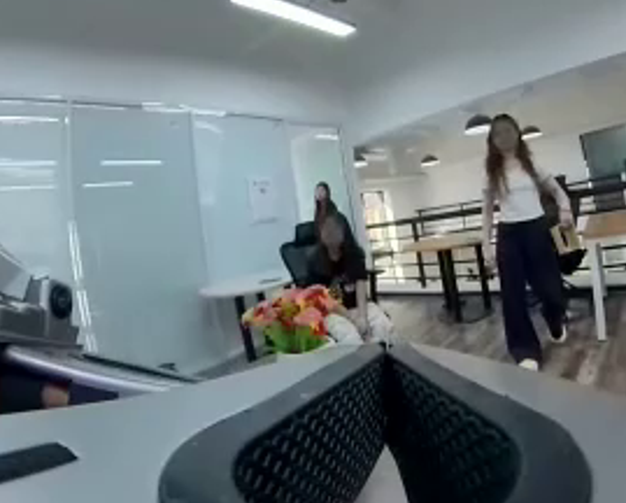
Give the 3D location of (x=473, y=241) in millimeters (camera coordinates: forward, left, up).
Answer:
(2809, -1362, 53)

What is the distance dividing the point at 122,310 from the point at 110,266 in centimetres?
35.9

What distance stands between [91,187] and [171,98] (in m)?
1.10

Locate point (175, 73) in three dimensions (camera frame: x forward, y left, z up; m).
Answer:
(3.128, 1.414, 1.668)

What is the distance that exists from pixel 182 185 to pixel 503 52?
338.1cm

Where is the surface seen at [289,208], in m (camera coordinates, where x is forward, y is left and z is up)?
(3.833, 0.259, 0.459)

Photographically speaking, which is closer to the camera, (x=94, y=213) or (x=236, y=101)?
(x=94, y=213)

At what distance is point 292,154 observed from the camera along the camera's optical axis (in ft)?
12.82

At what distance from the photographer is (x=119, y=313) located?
2797 mm

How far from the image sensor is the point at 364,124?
4.25m

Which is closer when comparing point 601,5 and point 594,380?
point 594,380

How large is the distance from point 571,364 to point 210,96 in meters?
3.76

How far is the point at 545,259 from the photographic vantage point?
177.6 centimetres

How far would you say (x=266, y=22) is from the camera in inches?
130.90

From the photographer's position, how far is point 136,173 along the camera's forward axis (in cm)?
293.5

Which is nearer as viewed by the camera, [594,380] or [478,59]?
[594,380]

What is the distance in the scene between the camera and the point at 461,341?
8.364ft

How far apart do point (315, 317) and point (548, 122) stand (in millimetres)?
6242

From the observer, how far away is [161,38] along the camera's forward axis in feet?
9.96

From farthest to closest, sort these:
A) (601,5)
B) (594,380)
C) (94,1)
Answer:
(94,1) → (601,5) → (594,380)

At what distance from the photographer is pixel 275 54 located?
3.79 meters

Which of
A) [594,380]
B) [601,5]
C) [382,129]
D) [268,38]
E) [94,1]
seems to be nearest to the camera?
[594,380]

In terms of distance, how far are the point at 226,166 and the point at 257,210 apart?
535 mm
